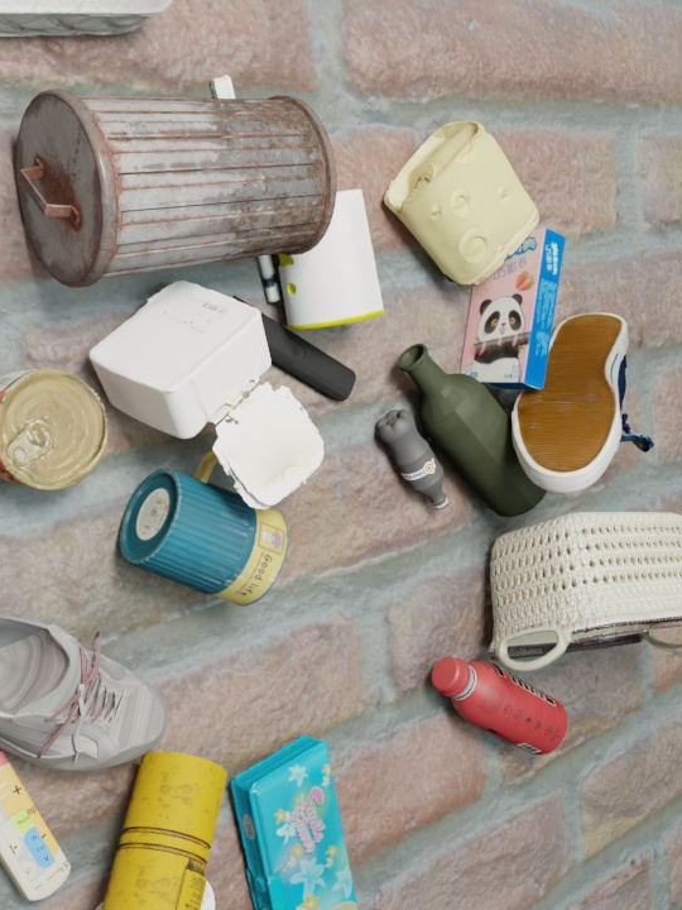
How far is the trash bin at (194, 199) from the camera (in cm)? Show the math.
Edge pixels: (14, 187), (335, 187)
Actual size parallel to the image plane ~ 23.2 cm
Size in pixels = 335 - 14 = 321 px
Focal length ~ 1160 px
Distance = focal length * actual size / size in pixels = 1160 * 23.2 / 321 = 83.8 cm
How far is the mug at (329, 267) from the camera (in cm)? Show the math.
Edge pixels: (336, 192), (360, 321)
Actual size parallel to the image plane ~ 11.1 cm
Size in pixels = sqrt((360 - 336)**2 + (321 - 192)**2) = 131 px
Distance = focal length * actual size / size in pixels = 1160 * 11.1 / 131 = 98.3 cm
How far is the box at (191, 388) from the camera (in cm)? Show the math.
Edge pixels: (122, 323), (319, 468)
Actual size parallel to the image plane ~ 18.4 cm
Size in pixels = sqrt((319 - 122)**2 + (468 - 323)**2) = 245 px
Distance = focal length * actual size / size in pixels = 1160 * 18.4 / 245 = 87.1 cm
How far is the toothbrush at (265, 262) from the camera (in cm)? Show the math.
Edge pixels: (218, 75), (278, 301)
Actual size parallel to the image plane ~ 19.4 cm
Size in pixels = sqrt((278 - 218)**2 + (301 - 75)**2) = 234 px
Distance = focal length * actual size / size in pixels = 1160 * 19.4 / 234 = 96.2 cm
